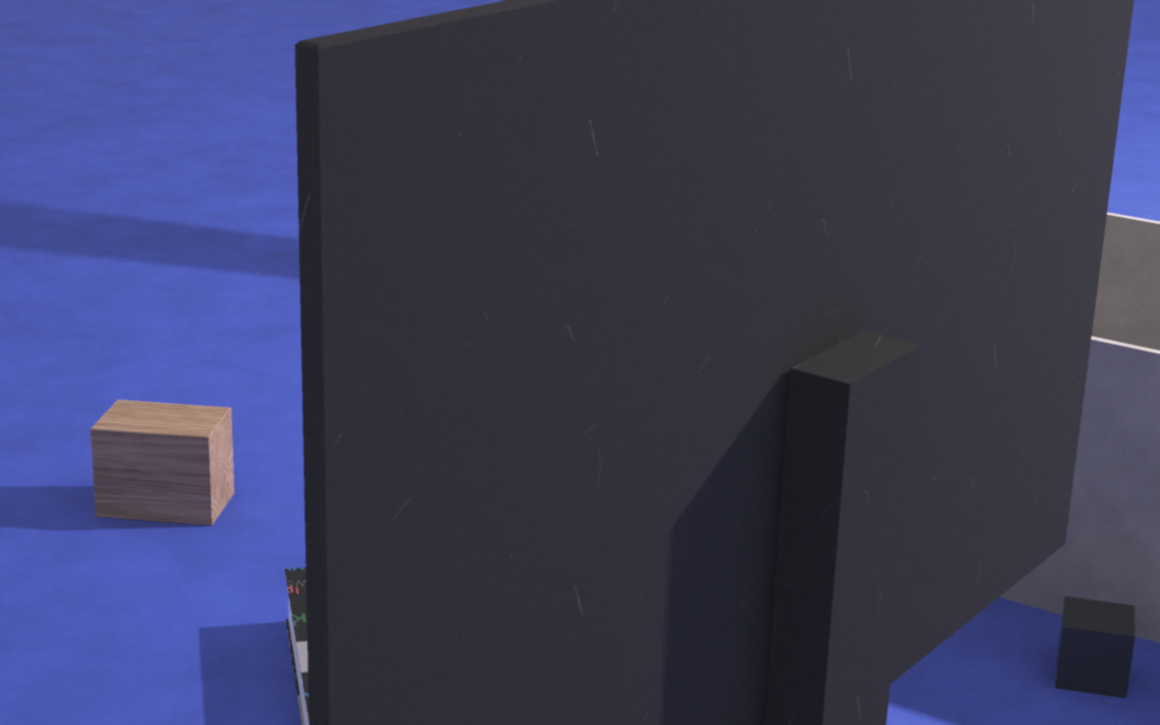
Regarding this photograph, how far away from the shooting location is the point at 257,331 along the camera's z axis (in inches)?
61.85

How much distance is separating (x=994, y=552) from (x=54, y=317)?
0.91 m

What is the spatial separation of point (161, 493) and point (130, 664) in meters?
0.18

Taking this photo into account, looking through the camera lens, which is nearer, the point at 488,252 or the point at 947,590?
the point at 488,252

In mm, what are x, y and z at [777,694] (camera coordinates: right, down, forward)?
(76, 128, 764)

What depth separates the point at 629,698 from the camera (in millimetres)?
684

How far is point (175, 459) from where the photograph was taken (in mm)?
1218

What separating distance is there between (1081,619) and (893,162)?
410mm

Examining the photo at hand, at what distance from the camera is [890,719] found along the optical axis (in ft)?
3.40

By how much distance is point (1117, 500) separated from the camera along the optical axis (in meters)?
1.11

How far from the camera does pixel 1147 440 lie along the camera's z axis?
1093 mm

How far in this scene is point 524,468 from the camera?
1.970 ft

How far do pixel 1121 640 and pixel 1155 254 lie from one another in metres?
0.36

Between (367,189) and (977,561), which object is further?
(977,561)

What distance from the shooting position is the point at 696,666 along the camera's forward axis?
718 mm

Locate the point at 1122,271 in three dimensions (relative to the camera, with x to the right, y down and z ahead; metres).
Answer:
(0.368, -0.062, 1.341)

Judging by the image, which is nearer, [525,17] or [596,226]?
[525,17]
